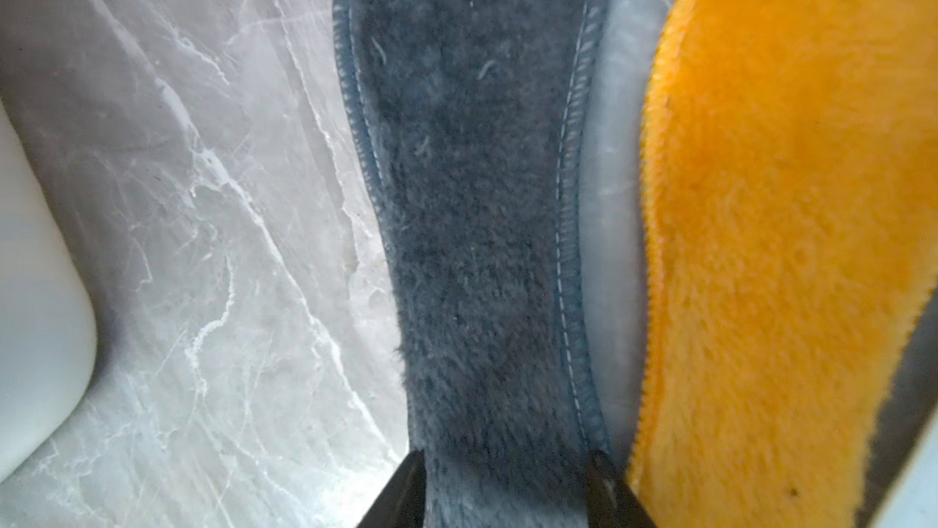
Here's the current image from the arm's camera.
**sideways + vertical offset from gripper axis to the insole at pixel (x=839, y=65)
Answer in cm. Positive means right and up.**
[8.1, 8.9]

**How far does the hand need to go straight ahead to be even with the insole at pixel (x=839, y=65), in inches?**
1.5

